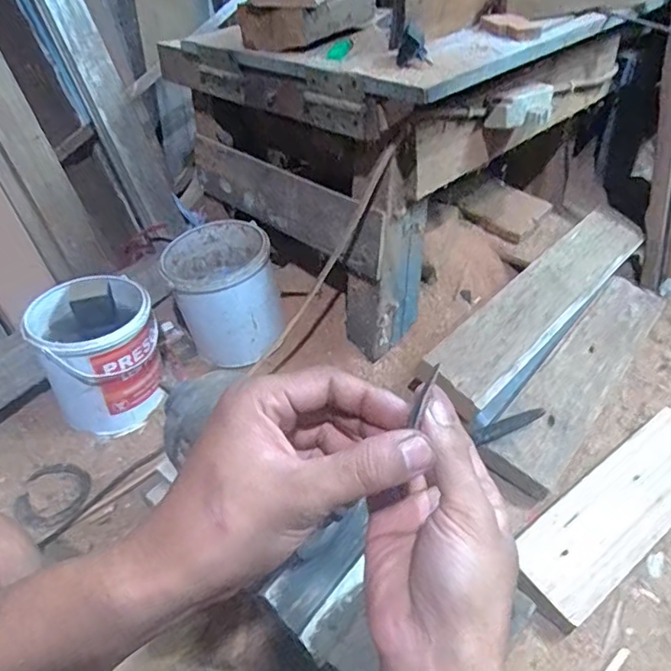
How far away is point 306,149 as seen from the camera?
3.183 ft

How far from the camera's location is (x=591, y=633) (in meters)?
0.660

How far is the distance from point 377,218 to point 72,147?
2.277 feet

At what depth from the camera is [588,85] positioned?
1.021 m

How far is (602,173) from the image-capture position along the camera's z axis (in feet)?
4.748

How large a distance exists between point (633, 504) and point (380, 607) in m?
0.613

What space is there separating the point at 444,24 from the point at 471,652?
838 millimetres

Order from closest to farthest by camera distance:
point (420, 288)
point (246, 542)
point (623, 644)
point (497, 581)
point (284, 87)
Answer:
point (246, 542), point (497, 581), point (623, 644), point (284, 87), point (420, 288)

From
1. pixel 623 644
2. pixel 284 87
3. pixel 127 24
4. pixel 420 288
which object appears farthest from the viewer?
pixel 127 24

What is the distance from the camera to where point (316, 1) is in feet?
2.499

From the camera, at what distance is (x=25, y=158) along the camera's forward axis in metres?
0.987

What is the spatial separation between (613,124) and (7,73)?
1.322 m

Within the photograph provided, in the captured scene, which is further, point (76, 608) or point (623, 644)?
point (623, 644)

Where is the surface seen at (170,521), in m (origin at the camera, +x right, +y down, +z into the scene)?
(-0.070, 0.078, 0.237)

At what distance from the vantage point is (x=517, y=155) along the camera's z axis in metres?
1.213

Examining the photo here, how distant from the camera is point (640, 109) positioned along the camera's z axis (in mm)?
1402

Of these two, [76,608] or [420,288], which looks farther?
[420,288]

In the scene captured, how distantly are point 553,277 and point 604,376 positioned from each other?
0.648ft

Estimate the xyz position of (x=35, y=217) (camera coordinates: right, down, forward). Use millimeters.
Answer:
(-545, -214, 1022)

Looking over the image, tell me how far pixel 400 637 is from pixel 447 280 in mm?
799

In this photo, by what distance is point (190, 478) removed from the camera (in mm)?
244

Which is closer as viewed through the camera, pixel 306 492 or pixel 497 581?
pixel 306 492

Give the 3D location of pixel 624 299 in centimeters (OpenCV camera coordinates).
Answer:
(55.6, -6.8, 108.1)
